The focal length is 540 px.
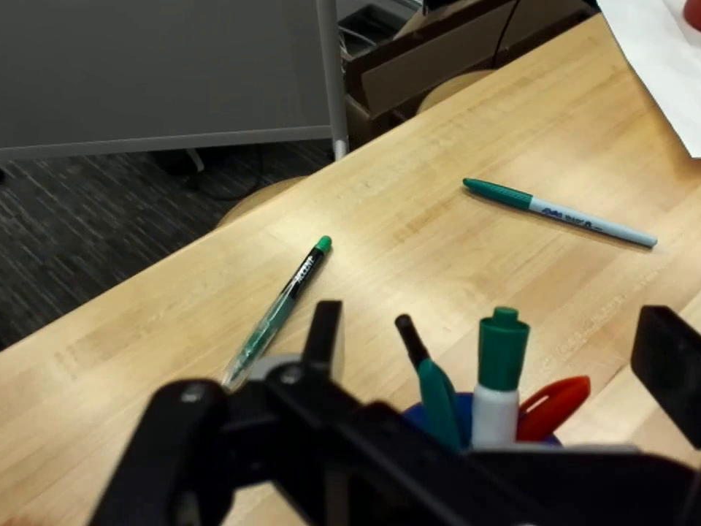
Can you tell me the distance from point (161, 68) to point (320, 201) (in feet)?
3.68

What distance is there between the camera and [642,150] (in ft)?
1.41

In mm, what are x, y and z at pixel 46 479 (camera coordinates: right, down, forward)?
(-170, 122, 316)

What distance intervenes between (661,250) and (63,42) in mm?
1357

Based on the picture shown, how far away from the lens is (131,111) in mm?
1445

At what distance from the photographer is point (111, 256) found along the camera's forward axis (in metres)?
1.83

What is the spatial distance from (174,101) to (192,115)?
5.7cm

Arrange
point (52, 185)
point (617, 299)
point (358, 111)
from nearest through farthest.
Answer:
1. point (617, 299)
2. point (358, 111)
3. point (52, 185)

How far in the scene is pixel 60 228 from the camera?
1.93 metres

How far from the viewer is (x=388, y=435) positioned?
8.8cm

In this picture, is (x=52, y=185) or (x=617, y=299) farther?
(x=52, y=185)

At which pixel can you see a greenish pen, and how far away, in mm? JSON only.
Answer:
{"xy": [280, 315], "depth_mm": 357}

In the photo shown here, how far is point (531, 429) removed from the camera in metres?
0.19

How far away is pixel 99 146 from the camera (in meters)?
1.51

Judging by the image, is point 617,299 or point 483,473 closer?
point 483,473

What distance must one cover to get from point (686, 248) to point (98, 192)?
2014 millimetres

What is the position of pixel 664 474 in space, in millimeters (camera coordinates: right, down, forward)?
(52, 35, 85)

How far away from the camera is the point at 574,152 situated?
0.43 meters
